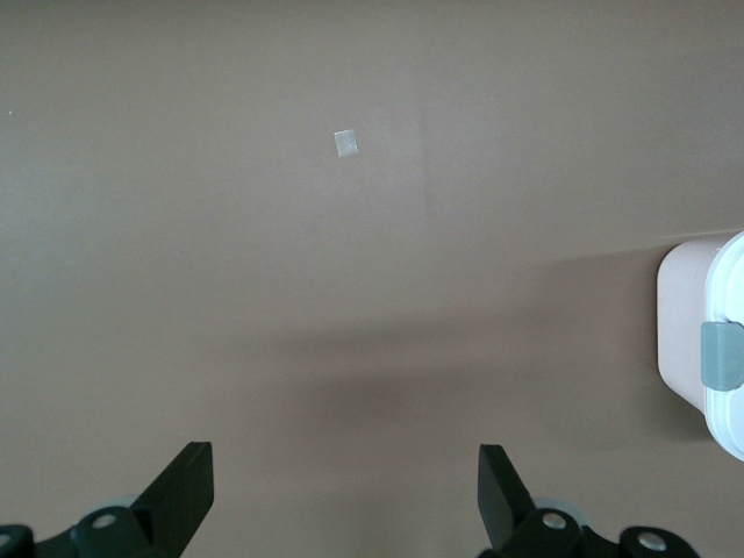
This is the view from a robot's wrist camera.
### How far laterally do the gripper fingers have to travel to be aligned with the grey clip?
335 mm to the right

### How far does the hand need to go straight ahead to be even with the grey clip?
255 mm

